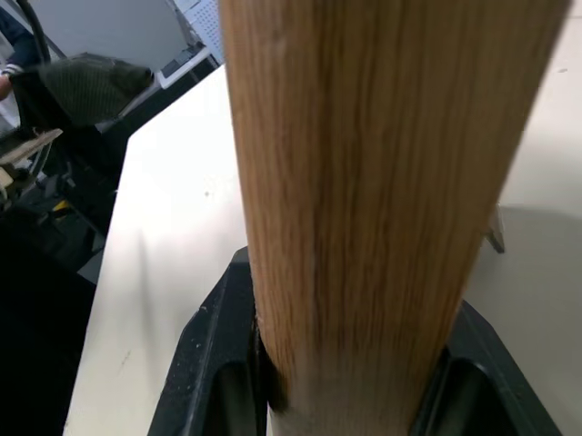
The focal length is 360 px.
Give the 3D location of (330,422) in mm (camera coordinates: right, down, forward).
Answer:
(8, 37, 63)

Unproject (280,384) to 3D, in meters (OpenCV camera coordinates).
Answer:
(-0.001, 0.028, 0.060)

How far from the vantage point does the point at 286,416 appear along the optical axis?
6.4 centimetres

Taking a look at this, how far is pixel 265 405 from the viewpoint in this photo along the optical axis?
6.4 centimetres

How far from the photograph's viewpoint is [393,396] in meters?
0.060

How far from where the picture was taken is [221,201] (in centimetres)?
26.2

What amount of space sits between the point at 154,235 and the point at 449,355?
26.3 cm

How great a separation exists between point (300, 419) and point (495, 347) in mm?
36

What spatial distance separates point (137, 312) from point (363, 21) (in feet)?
0.751

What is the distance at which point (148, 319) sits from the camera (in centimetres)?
21.3

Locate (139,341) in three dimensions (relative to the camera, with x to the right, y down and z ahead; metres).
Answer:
(-0.084, 0.072, 0.204)

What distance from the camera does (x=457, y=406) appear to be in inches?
2.35

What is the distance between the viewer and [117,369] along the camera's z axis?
0.198 m

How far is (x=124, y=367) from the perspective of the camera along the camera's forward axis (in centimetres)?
19.7

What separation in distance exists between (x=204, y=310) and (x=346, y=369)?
28mm

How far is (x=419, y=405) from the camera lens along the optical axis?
0.062m

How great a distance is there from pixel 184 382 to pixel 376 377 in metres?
0.030

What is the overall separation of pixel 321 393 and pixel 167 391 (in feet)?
0.081
